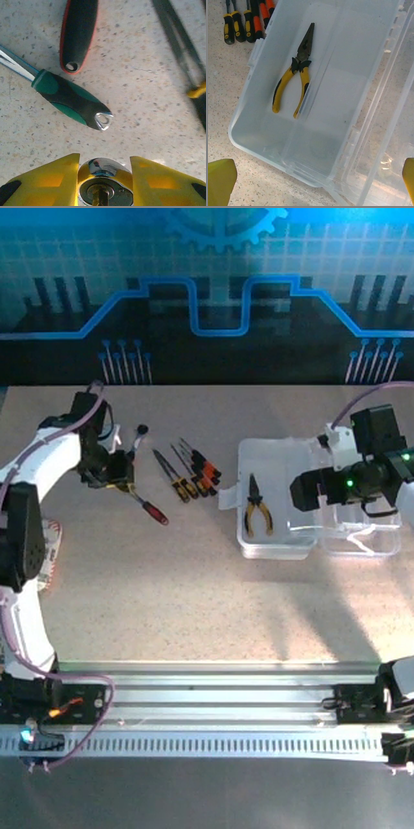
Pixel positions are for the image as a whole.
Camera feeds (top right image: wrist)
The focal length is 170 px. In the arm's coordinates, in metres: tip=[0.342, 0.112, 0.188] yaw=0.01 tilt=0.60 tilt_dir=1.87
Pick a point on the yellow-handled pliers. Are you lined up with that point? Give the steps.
Yellow-handled pliers: pixel (304, 77)
Going straight down, the gripper lands at: (339, 139)
Gap right in the picture ≈ -0.053 m
Gap up in the picture ≈ 0.100 m
Picture right, in the arm's axes = (cos(yaw), sin(yaw)) = (cos(0.01), sin(0.01)) = (1.000, 0.010)
Picture up, in the arm's axes = (-sin(yaw), cos(yaw)) = (-0.010, 1.000)
Move = gap right × picture right + gap up × picture up = -0.053 × (1.000, 0.010) + 0.100 × (-0.010, 1.000) = (-0.054, 0.099) m
Goal = tip + move = (0.342, 0.112) + (-0.054, 0.099) = (0.288, 0.211) m
Length of the move = √((-0.054)² + 0.099²) = 0.113 m
Lined up (within 0.02 m)? 0.113 ≥ 0.02, so no
